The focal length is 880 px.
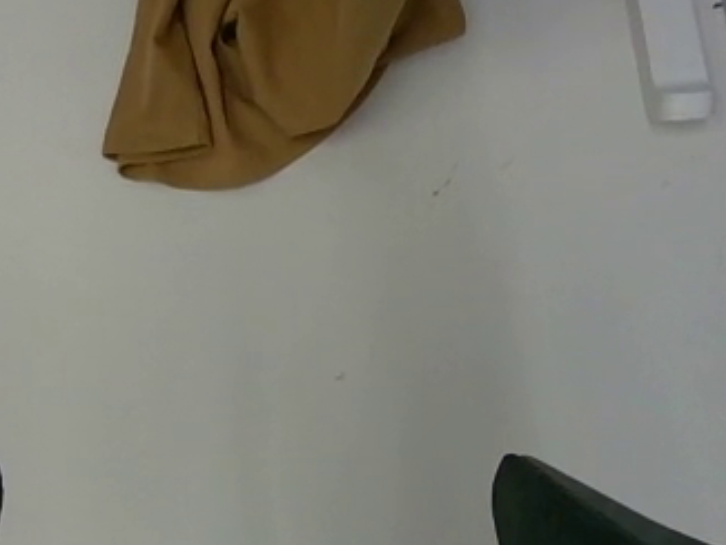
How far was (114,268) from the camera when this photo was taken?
50.6cm

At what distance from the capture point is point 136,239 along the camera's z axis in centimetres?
51.3

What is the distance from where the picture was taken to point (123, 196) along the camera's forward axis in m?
0.525

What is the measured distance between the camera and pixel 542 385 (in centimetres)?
47.1

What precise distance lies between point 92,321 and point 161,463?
96mm

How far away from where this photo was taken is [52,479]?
45.6 centimetres

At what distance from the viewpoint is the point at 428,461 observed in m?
0.456

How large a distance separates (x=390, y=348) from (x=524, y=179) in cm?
12.7

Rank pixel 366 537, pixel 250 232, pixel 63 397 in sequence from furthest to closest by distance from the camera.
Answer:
pixel 250 232 → pixel 63 397 → pixel 366 537

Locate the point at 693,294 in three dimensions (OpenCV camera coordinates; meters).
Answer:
(0.175, 0.013, 0.490)

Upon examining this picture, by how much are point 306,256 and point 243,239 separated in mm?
39

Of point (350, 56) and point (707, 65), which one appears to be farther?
point (707, 65)

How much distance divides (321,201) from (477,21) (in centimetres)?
15.3

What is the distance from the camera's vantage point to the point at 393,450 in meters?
0.459

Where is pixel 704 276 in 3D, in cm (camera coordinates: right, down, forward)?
(18.1, 0.4, 49.3)

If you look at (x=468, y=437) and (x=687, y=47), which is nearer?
(x=468, y=437)

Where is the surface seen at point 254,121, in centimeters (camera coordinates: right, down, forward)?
(-6.5, -8.8, 52.1)

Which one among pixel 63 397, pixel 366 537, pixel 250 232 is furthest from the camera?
pixel 250 232

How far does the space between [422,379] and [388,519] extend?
0.078 metres

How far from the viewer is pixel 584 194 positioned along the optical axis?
516 millimetres

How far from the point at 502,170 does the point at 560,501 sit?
0.415 meters

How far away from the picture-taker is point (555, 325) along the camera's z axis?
19.07 inches

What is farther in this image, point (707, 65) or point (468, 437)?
point (707, 65)
